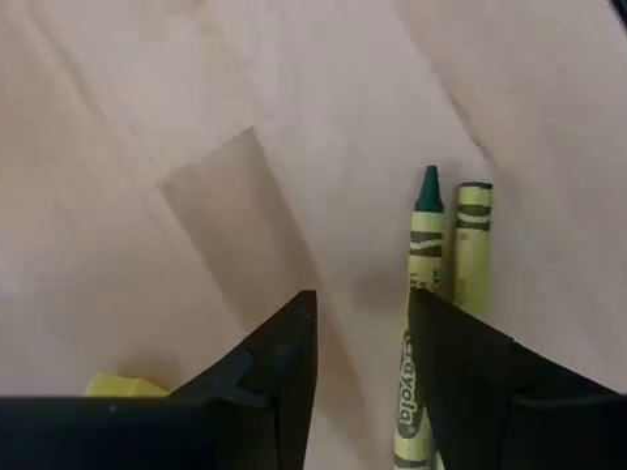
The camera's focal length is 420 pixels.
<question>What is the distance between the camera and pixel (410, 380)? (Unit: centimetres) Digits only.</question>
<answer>11.4</answer>
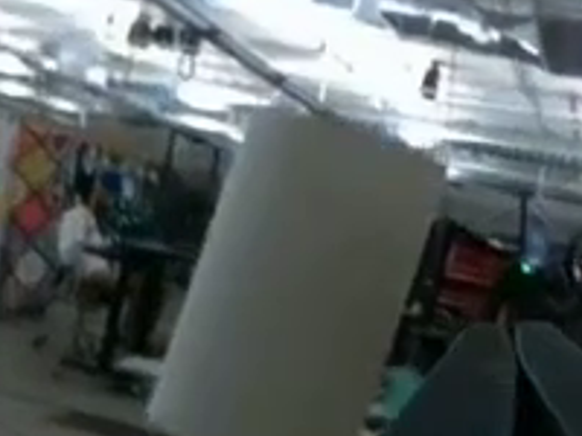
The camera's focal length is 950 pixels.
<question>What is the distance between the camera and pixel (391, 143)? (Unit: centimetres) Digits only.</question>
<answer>65.5</answer>
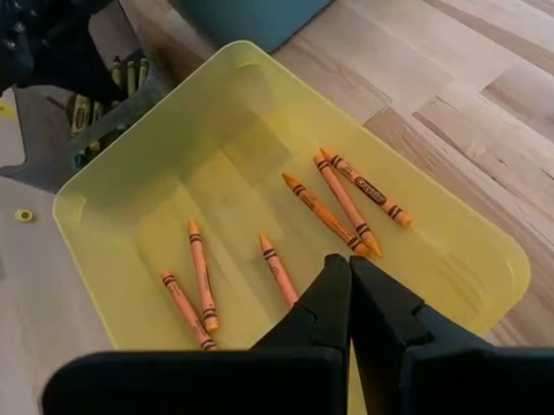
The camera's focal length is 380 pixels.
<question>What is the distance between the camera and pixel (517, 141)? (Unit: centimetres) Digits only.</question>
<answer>24.0</answer>
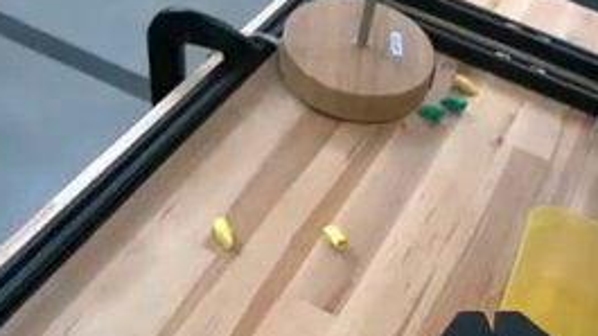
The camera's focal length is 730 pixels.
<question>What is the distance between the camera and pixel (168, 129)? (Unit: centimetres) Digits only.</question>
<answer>62.4</answer>
